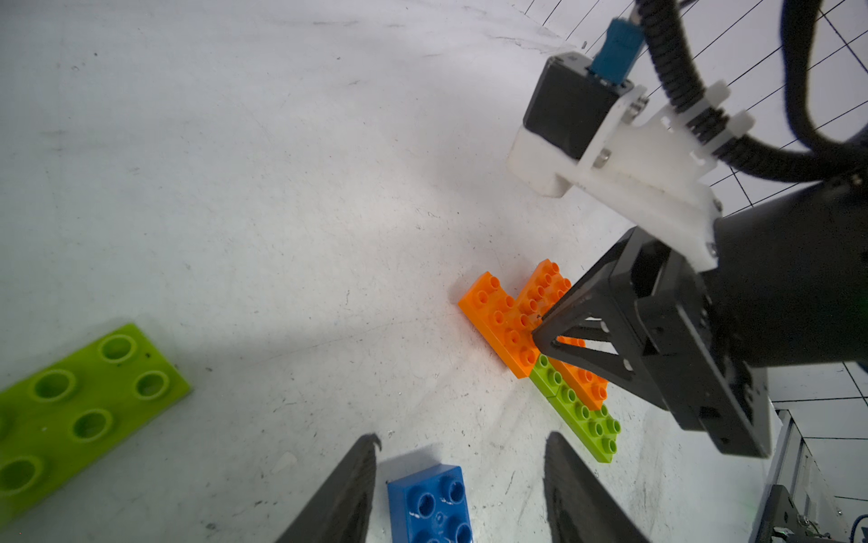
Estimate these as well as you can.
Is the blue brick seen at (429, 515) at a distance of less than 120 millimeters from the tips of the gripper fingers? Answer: Yes
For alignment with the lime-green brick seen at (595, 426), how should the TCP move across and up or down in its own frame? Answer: Right: 10.4 centimeters, then down: 9.6 centimeters
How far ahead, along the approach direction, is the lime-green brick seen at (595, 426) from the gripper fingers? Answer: 8.0 centimeters
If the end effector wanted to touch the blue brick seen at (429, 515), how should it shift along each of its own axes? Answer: Left: 0.6 centimeters, then down: 5.7 centimeters, then forward: 1.0 centimeters
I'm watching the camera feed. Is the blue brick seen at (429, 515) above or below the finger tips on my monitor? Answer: Below
